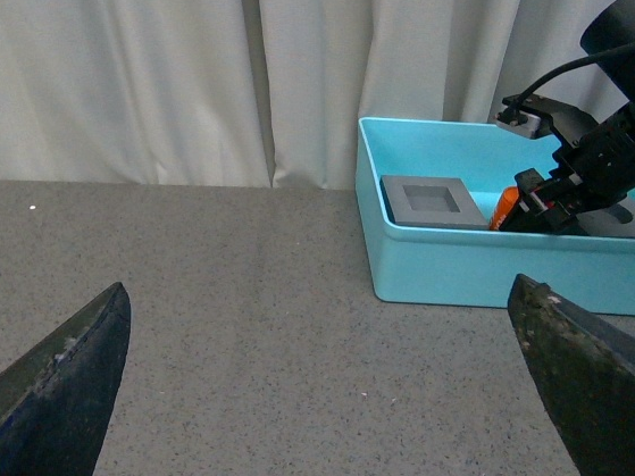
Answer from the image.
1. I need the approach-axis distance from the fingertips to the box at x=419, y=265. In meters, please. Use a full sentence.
Along the gripper's pointing direction, the box at x=419, y=265 lies ahead of the fingertips by 0.263 meters.
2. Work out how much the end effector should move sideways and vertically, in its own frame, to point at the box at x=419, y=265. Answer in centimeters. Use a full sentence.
To center the box at x=419, y=265 on the tool axis, the gripper moves 13.0 centimeters to the right and 19.0 centimeters down.
